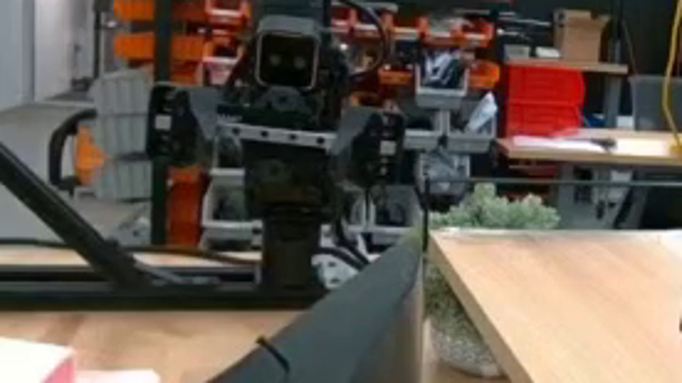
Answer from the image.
Query: camera to the spot at (33, 63) distance pls
Result: 5199 millimetres
Query: depth of the spot at (268, 23)
Result: 607 millimetres
Query: Is the spot at (295, 147) less than 400 millimetres from the camera?
Result: no
Query: Under 2000 millimetres from the camera, the spot at (87, 357)?
Result: yes
